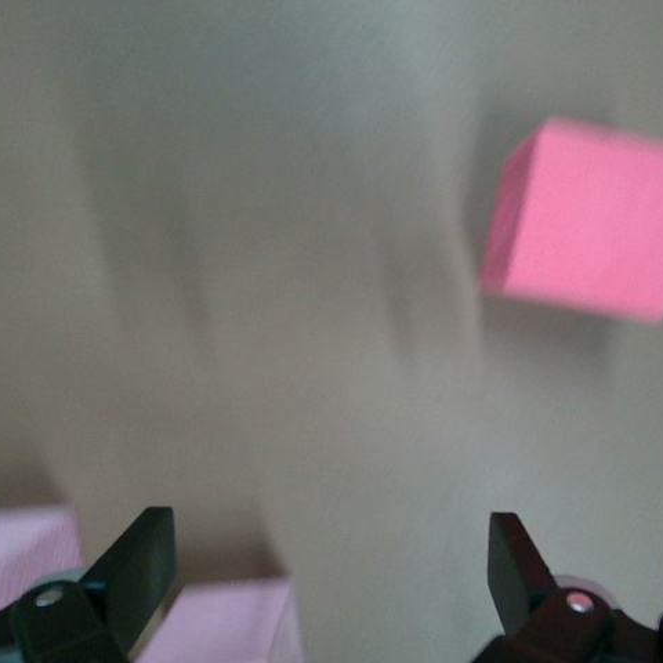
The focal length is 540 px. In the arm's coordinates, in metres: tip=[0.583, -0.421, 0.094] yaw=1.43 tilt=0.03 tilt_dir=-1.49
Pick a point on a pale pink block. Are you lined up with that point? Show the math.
Pale pink block: pixel (231, 622)
Where the gripper would land: (350, 445)
Gap right in the image ≈ -0.055 m
Gap up in the image ≈ -0.075 m
Image right, in the arm's axes = (cos(yaw), sin(yaw)) = (cos(1.43), sin(1.43)) = (0.140, 0.990)
Image up, in the arm's axes = (-sin(yaw), cos(yaw)) = (-0.990, 0.140)
Move = gap right · image right + gap up · image up = -0.055 · (0.140, 0.990) + (-0.075) · (-0.990, 0.140) = (0.067, -0.065) m
Goal = tip + move = (0.583, -0.421) + (0.067, -0.065) = (0.650, -0.486) m
Distance to move = √(0.067² + (-0.065)²) = 0.093 m
Lined up (within 0.02 m)? 0.093 ≥ 0.02, so no
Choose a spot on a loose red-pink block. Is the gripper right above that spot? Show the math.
Loose red-pink block: pixel (594, 221)
Where the gripper would land: (350, 445)
Gap right in the image ≈ 0.093 m
Gap up in the image ≈ 0.098 m
Image right, in the arm's axes = (cos(yaw), sin(yaw)) = (cos(1.43), sin(1.43)) = (0.140, 0.990)
Image up, in the arm's axes = (-sin(yaw), cos(yaw)) = (-0.990, 0.140)
Move = gap right · image right + gap up · image up = 0.093 · (0.140, 0.990) + 0.098 · (-0.990, 0.140) = (-0.084, 0.106) m
Goal = tip + move = (0.583, -0.421) + (-0.084, 0.106) = (0.499, -0.315) m
Distance to move = √((-0.084)² + 0.106²) = 0.135 m
Lined up (within 0.02 m)? 0.135 ≥ 0.02, so no
